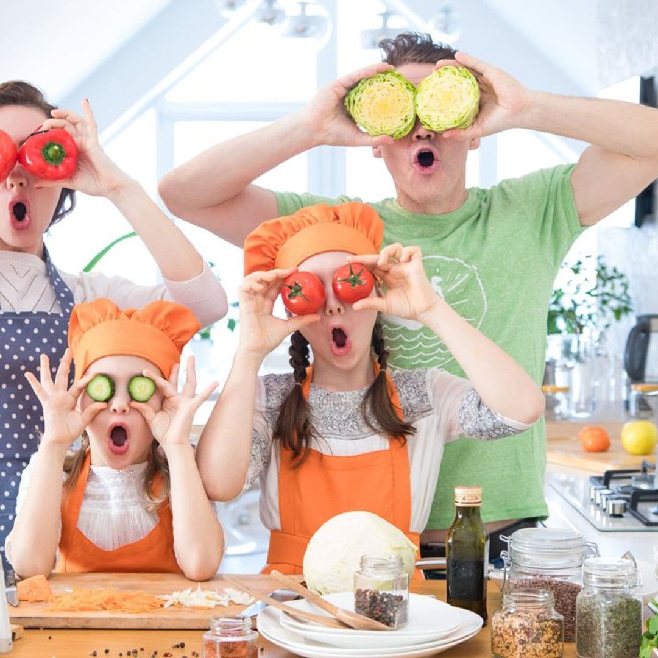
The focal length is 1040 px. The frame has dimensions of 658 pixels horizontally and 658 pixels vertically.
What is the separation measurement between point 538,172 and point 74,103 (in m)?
6.48

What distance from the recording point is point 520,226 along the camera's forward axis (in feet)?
6.99

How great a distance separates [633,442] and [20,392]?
208 cm

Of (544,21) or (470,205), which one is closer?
(470,205)

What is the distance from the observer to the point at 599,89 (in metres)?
5.38

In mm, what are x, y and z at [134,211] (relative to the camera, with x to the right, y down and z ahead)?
(-385, -233, 2057)

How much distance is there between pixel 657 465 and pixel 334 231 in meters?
1.41

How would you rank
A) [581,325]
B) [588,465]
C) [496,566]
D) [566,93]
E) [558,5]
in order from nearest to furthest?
[496,566] → [588,465] → [581,325] → [558,5] → [566,93]

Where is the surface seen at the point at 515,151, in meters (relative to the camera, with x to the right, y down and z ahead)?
(1.45, -1.38, 8.09)

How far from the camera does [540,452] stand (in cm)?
218

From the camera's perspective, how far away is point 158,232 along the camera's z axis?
2.06 m

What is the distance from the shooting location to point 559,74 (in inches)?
316

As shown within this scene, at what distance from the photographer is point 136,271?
26.9 ft

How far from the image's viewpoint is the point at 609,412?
418 centimetres

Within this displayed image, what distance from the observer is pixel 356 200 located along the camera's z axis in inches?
85.6

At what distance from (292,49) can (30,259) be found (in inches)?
254

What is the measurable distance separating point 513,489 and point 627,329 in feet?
10.4

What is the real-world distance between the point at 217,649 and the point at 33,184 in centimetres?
107

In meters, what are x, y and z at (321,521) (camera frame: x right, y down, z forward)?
(-0.01, 0.35, 1.91)

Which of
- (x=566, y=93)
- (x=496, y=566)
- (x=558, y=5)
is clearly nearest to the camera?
(x=496, y=566)

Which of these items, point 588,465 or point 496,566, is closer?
point 496,566

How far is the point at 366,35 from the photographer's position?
5910 millimetres

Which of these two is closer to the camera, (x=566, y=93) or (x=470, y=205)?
(x=470, y=205)
